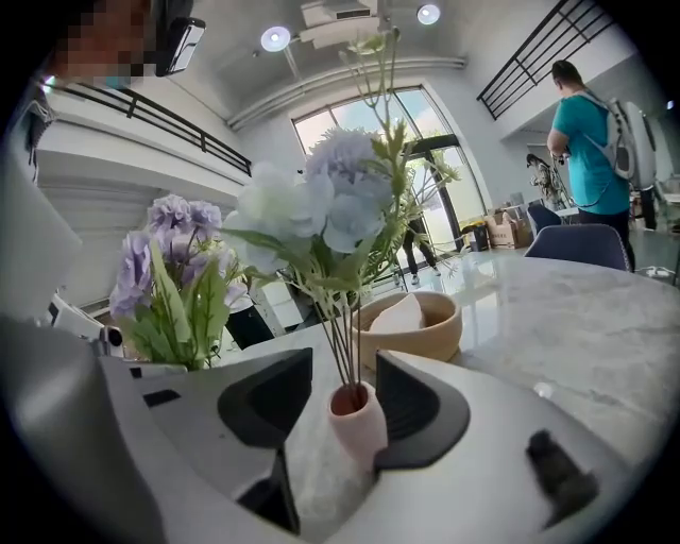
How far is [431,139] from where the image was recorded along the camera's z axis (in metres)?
2.60

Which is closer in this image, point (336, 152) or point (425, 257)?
point (336, 152)

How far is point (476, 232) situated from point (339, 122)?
365.1 centimetres

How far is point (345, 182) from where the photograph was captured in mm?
77

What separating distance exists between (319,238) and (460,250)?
3.87 metres

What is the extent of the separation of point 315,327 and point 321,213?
23.76 inches

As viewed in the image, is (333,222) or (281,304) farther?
(281,304)

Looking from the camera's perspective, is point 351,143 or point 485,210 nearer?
point 351,143

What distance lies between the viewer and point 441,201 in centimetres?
286.6

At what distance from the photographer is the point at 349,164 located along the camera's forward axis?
0.07 metres

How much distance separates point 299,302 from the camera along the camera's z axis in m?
3.04

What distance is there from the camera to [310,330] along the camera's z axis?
0.60 m

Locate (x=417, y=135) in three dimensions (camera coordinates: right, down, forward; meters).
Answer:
(1.585, -2.934, 2.645)

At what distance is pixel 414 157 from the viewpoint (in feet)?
9.09

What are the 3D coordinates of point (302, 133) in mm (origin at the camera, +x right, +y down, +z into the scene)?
(-906, -3094, 2863)

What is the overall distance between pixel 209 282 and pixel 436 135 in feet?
14.44

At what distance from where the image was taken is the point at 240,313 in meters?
1.29

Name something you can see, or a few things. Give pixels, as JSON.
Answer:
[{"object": "vase", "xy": [359, 427]}]
